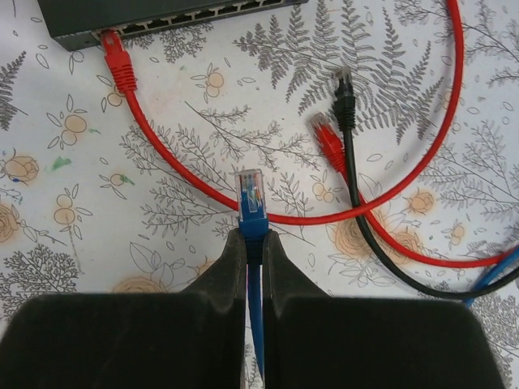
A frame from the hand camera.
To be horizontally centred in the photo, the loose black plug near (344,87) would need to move left.
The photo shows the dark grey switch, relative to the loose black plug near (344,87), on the left.
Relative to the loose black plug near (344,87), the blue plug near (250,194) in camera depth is closer.
